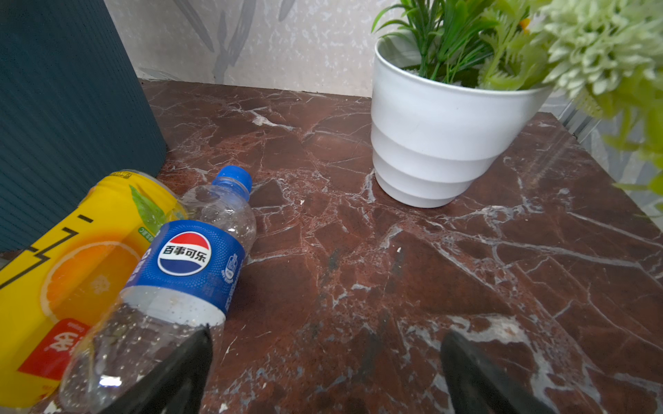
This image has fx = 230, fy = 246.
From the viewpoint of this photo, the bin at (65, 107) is 16.6 centimeters away.
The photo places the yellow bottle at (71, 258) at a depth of 13.4 centimeters.
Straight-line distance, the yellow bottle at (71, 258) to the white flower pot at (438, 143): 23.9 centimeters.
